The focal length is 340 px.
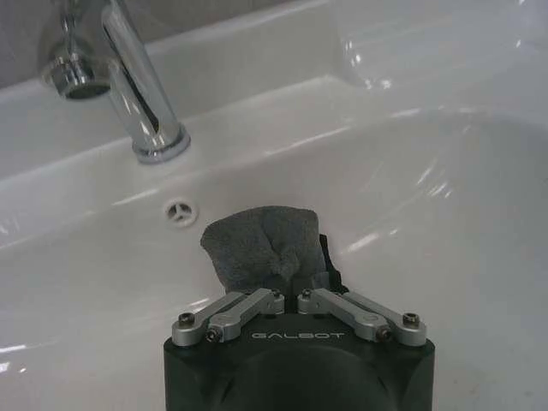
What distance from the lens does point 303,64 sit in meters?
0.306

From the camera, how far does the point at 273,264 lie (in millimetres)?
207

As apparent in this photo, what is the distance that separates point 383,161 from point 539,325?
17.5 cm

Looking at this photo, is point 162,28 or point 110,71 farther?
point 162,28

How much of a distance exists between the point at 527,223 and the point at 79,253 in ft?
1.124

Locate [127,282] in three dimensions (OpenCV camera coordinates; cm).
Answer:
(-11.6, 6.1, 27.3)

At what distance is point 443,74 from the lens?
0.281m

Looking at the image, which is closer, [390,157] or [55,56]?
[55,56]

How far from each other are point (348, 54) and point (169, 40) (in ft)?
0.515

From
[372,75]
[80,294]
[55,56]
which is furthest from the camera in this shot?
[372,75]

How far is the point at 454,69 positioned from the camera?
0.921 feet

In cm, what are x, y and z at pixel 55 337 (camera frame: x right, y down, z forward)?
(-17.4, 10.6, 27.1)

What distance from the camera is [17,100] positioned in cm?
26.7

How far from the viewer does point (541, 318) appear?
0.259 meters

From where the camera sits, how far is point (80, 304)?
0.271 metres

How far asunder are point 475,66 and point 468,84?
2.5 centimetres

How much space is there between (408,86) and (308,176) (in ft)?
0.392

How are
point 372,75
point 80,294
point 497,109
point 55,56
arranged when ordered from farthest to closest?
point 372,75
point 80,294
point 497,109
point 55,56

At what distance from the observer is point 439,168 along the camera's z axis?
0.857ft

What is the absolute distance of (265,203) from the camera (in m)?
0.268

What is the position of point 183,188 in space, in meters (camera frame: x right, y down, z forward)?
(-0.064, -0.014, 0.252)

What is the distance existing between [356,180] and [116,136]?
212 millimetres

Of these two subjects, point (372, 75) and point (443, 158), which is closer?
point (443, 158)
